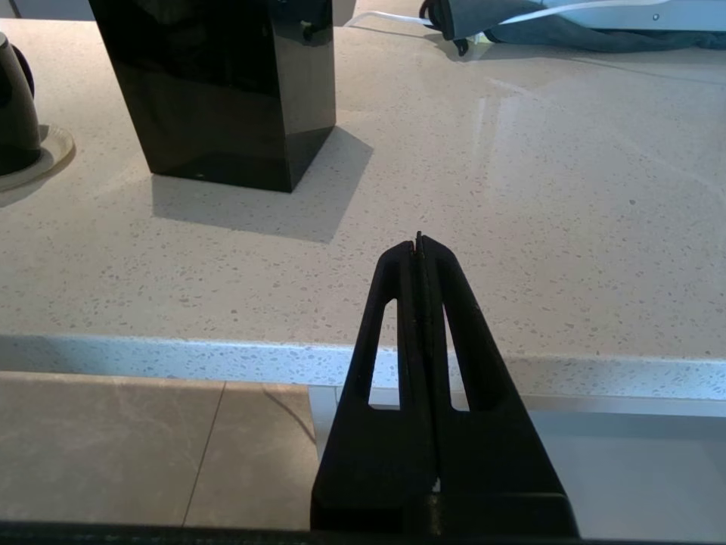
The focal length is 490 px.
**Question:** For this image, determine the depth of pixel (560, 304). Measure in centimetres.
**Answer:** 30.3 cm or so.

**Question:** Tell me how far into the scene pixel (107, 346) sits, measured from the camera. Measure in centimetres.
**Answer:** About 29.2 cm.

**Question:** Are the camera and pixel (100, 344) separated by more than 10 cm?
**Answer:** yes

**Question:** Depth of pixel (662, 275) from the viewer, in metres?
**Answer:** Approximately 0.322 m.

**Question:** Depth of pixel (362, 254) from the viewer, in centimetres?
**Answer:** I'd estimate 33.9 cm.

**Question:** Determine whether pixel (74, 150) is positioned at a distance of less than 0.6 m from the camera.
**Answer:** yes

